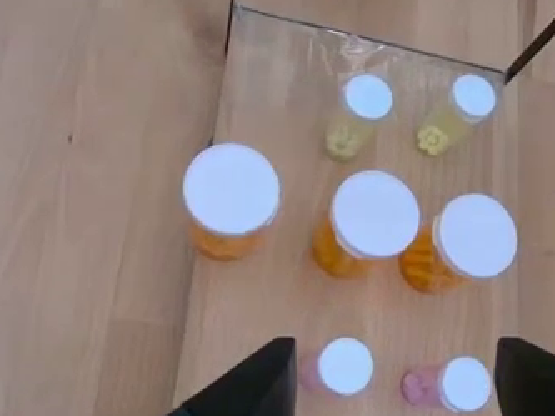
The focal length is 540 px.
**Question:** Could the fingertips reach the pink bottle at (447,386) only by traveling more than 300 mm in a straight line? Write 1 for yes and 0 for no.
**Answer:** 0

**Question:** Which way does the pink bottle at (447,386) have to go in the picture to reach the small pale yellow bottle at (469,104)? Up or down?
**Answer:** Up

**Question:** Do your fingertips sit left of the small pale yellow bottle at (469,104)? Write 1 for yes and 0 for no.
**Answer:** 1

